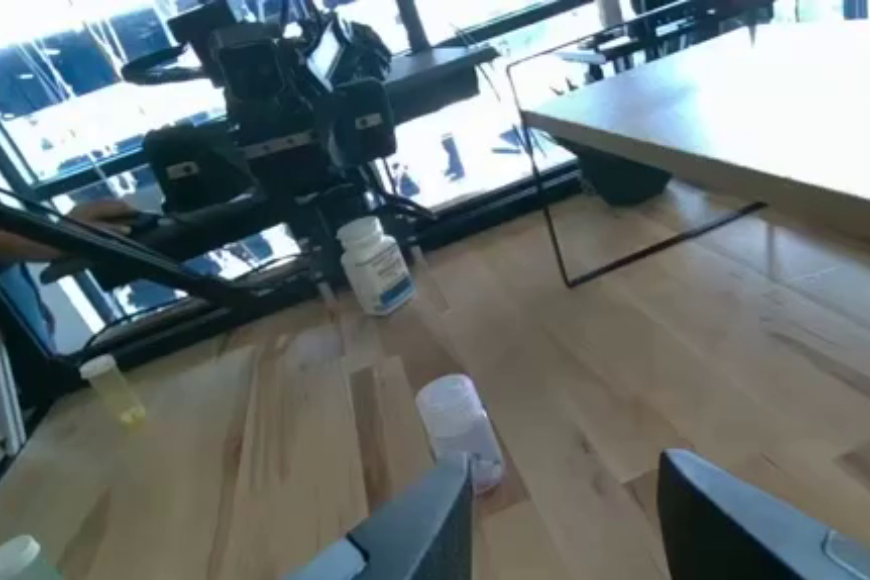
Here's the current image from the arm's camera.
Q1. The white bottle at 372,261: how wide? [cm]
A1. The width of the white bottle at 372,261 is 5.2 cm.

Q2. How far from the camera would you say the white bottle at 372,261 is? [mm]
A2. Relative to the camera, the white bottle at 372,261 sits at a depth of 573 mm.

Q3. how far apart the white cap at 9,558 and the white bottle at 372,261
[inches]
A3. The actual distance between the white cap at 9,558 and the white bottle at 372,261 is close to 13.2 in.

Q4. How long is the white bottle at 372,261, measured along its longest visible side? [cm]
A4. Lengthwise, the white bottle at 372,261 comes in at around 9.0 cm.

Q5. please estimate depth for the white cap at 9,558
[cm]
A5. In this image, the depth of the white cap at 9,558 is roughly 32.9 cm.

